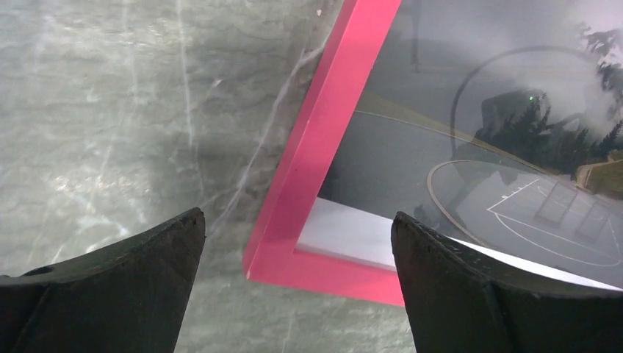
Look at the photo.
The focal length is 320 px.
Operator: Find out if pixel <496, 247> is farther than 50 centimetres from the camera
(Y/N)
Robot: N.
